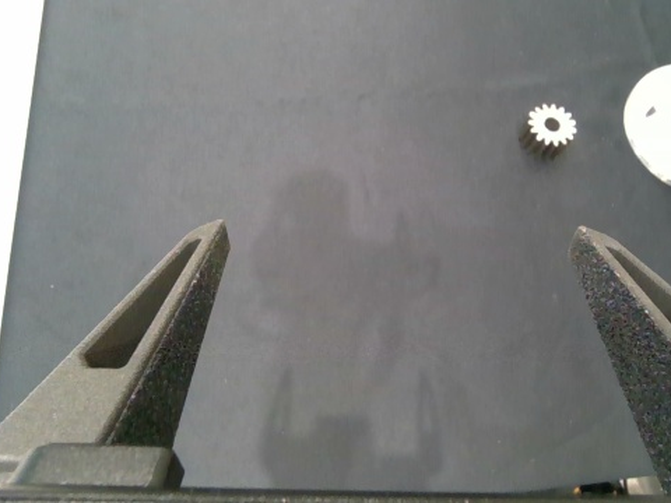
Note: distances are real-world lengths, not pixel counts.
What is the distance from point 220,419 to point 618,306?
1.012 feet

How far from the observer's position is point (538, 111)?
0.394 metres

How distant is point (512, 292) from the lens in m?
0.369

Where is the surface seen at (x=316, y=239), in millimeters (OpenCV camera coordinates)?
(-15, -10, 383)

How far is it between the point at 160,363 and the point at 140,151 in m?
0.367

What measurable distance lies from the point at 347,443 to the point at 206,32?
1.288ft

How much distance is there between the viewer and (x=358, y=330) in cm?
36.1

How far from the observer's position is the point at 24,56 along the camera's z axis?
1.423 feet

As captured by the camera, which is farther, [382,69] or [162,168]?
[382,69]

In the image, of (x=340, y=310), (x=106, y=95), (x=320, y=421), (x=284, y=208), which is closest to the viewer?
(x=320, y=421)

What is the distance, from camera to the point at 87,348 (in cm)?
8.2

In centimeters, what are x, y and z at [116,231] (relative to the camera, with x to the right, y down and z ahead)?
(-18.0, -1.7, 38.4)

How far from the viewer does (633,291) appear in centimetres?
9.2

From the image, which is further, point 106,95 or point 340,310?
point 106,95

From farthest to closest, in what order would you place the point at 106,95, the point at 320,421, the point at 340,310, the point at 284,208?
the point at 106,95
the point at 284,208
the point at 340,310
the point at 320,421

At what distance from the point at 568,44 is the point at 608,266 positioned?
43.6cm

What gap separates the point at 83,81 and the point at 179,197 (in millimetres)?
151

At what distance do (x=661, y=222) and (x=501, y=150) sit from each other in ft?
0.513

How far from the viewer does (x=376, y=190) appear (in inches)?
15.56

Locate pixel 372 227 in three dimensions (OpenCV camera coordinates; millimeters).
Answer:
(32, -21, 386)

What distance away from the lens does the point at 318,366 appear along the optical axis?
1.160 feet

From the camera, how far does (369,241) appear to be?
0.382 meters

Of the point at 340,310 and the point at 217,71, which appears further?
the point at 217,71
